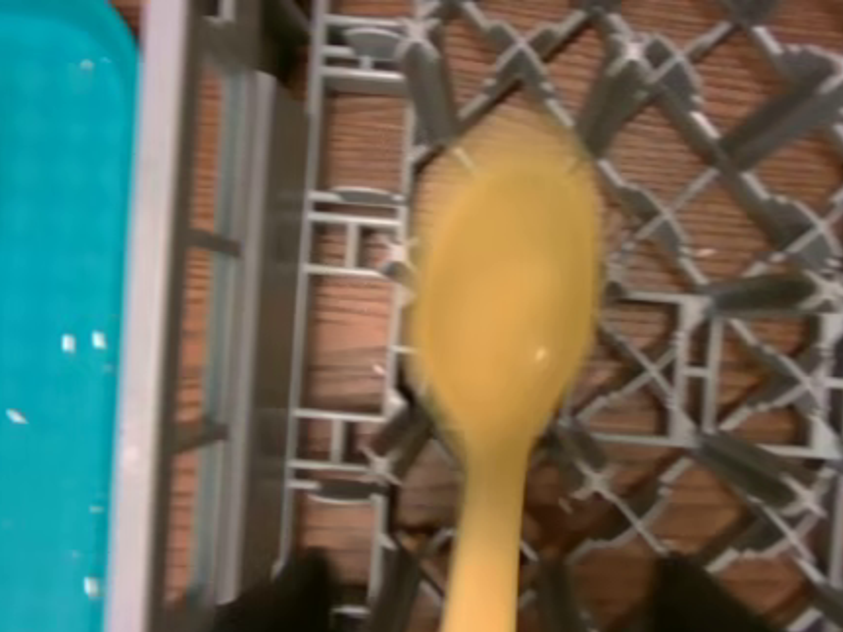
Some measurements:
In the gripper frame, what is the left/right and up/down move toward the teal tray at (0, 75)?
19 cm to the left, then 7 cm up.
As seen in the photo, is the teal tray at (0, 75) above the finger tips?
Yes.
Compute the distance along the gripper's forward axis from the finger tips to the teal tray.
Approximately 19 cm.
